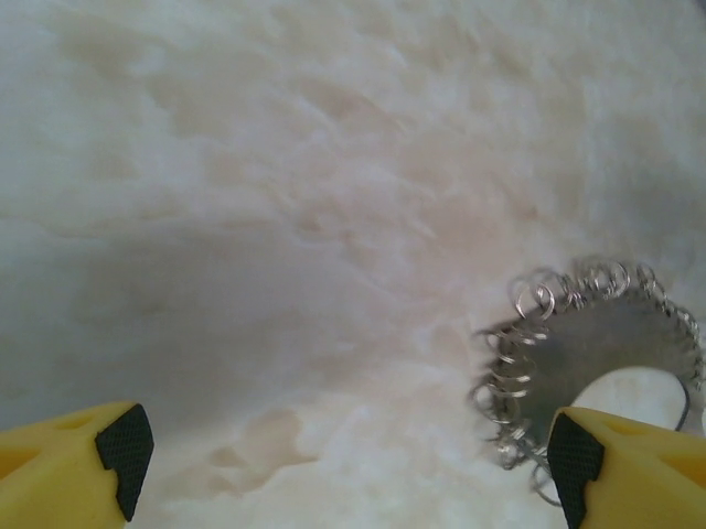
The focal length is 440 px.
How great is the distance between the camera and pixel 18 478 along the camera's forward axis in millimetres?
66

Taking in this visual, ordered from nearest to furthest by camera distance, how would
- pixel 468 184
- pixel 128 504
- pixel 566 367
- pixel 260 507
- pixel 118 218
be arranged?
pixel 128 504
pixel 260 507
pixel 118 218
pixel 566 367
pixel 468 184

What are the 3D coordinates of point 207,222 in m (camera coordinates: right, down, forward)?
(-0.067, -0.022, 0.210)

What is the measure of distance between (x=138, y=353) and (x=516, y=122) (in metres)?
0.28

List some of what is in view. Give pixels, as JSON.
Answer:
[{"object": "keyring", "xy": [603, 339]}]

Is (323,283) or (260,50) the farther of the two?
(260,50)

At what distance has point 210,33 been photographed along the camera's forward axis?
24.9 centimetres

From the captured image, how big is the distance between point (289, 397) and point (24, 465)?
128mm

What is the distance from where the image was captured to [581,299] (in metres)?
0.27

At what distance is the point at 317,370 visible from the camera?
202mm

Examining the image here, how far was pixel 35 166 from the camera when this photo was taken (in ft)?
0.63

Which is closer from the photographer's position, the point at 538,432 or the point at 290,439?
the point at 290,439

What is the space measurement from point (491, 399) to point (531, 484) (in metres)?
0.04

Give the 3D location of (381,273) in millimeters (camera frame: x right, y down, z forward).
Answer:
(19, 3, 231)

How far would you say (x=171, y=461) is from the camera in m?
0.17

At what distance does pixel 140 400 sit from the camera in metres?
0.17

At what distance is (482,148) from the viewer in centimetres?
29.1

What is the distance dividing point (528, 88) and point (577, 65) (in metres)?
0.07
